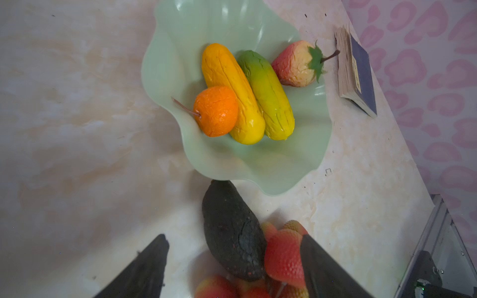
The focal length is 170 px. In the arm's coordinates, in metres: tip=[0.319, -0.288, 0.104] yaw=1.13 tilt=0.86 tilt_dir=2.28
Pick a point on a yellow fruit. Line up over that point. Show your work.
Yellow fruit: at (222, 71)
Going straight down, the gripper lands at: (191, 225)
Gap right in the picture ≈ 0.014 m
Gap up in the picture ≈ 0.154 m
Picture right, in the arm's axes = (cos(yaw), sin(yaw)) = (cos(1.13), sin(1.13)) = (0.427, 0.904)
Picture up, in the arm's axes = (-sin(yaw), cos(yaw)) = (-0.904, 0.427)
Move = gap right × picture right + gap up × picture up = 0.014 × (0.427, 0.904) + 0.154 × (-0.904, 0.427) = (-0.133, 0.078) m
Goal = tip + move = (0.319, -0.288) + (-0.133, 0.078) = (0.186, -0.210) m
Distance to move = √((-0.133)² + 0.078²) = 0.154 m
Lined up before moving (within 0.02 m)? 0.154 ≥ 0.02, so no
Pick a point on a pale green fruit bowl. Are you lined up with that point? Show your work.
Pale green fruit bowl: at (241, 24)
Going straight down, the gripper lands at: (191, 225)
Gap right in the picture ≈ 0.038 m
Gap up in the picture ≈ 0.231 m
Picture right, in the arm's axes = (cos(yaw), sin(yaw)) = (cos(1.13), sin(1.13)) = (0.427, 0.904)
Picture up, in the arm's axes = (-sin(yaw), cos(yaw)) = (-0.904, 0.427)
Move = gap right × picture right + gap up × picture up = 0.038 × (0.427, 0.904) + 0.231 × (-0.904, 0.427) = (-0.193, 0.133) m
Goal = tip + move = (0.319, -0.288) + (-0.193, 0.133) = (0.126, -0.155) m
Distance to move = √((-0.193)² + 0.133²) = 0.234 m
Lined up (within 0.02 m)? 0.234 ≥ 0.02, so no
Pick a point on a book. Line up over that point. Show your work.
Book: at (355, 78)
Going straight down, the gripper lands at: (191, 225)
Gap right in the picture ≈ 0.324 m
Gap up in the picture ≈ 0.260 m
Picture right, in the arm's axes = (cos(yaw), sin(yaw)) = (cos(1.13), sin(1.13)) = (0.427, 0.904)
Picture up, in the arm's axes = (-sin(yaw), cos(yaw)) = (-0.904, 0.427)
Move = gap right × picture right + gap up × picture up = 0.324 × (0.427, 0.904) + 0.260 × (-0.904, 0.427) = (-0.097, 0.404) m
Goal = tip + move = (0.319, -0.288) + (-0.097, 0.404) = (0.222, 0.116) m
Distance to move = √((-0.097)² + 0.404²) = 0.415 m
Lined up before moving (within 0.02 m)? 0.415 ≥ 0.02, so no
